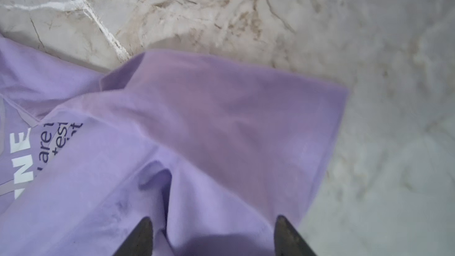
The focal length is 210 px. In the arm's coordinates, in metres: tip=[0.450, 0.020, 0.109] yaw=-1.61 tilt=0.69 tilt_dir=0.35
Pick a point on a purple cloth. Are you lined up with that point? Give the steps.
Purple cloth: pixel (27, 116)
Going straight down, the gripper lands at: (242, 189)
Error right in the picture ≈ -0.263 m
Error up in the picture ≈ 0.069 m
Picture right, in the arm's axes = (cos(yaw), sin(yaw)) = (cos(-1.61), sin(-1.61)) = (-0.039, -0.999)
Picture up, in the arm's axes = (-sin(yaw), cos(yaw)) = (0.999, -0.039)
Move = error right × picture right + error up × picture up = -0.263 × (-0.039, -0.999) + 0.069 × (0.999, -0.039) = (0.079, 0.260) m
New position = tip + move = (0.450, 0.020) + (0.079, 0.260) = (0.529, 0.280) m
Length of the move = √(0.079² + 0.260²) = 0.272 m
Lined up (within 0.02 m)? 0.272 ≥ 0.02, so no
